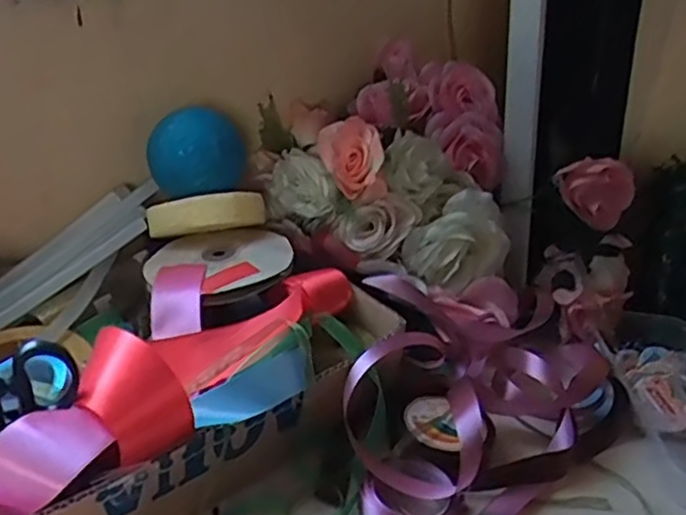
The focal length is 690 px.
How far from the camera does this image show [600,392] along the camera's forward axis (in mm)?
568

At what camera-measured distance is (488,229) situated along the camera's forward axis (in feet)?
2.05

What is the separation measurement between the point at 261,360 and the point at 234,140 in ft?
0.76

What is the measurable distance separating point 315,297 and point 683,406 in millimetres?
299

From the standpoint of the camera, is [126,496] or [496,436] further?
[496,436]

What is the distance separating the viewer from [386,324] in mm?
530

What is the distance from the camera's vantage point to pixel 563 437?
19.17 inches

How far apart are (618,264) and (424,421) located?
379mm

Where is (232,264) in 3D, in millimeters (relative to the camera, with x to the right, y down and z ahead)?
(-87, 5, 545)

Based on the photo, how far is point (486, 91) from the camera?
754mm

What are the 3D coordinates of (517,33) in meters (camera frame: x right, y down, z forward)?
(0.182, -0.234, 0.720)

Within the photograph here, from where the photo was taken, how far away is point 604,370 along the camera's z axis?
0.57m

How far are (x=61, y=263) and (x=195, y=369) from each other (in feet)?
0.56

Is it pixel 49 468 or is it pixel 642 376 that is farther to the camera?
pixel 642 376

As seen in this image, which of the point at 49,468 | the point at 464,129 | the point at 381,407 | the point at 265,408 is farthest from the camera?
the point at 464,129

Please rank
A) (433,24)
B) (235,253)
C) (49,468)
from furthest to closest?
1. (433,24)
2. (235,253)
3. (49,468)

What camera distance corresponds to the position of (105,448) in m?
0.34

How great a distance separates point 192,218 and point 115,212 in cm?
7.9

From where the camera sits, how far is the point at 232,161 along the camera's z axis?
60.0cm

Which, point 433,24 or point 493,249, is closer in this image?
point 493,249

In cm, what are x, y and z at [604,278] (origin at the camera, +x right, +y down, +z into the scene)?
(28.7, 2.3, 75.8)

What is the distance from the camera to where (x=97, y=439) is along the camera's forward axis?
342 mm

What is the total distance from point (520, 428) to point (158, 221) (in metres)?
0.33
